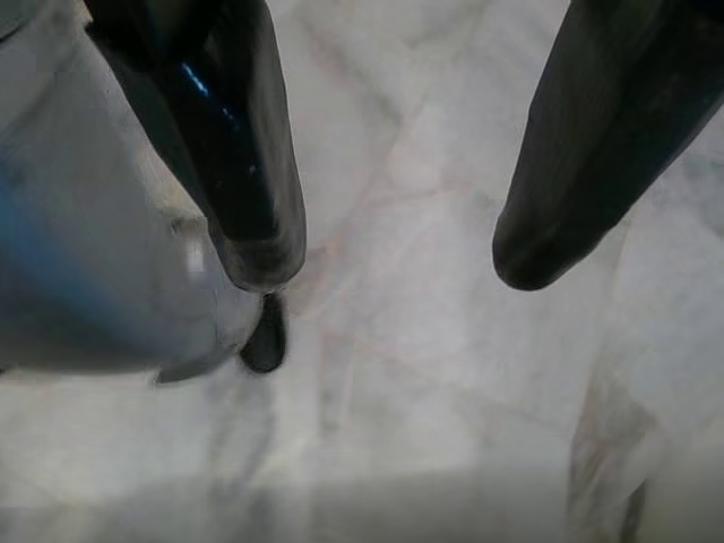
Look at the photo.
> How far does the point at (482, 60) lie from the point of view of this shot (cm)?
70.6
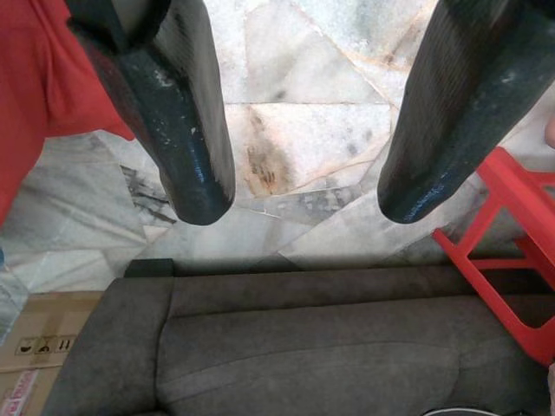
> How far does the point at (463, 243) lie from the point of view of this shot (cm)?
92.2
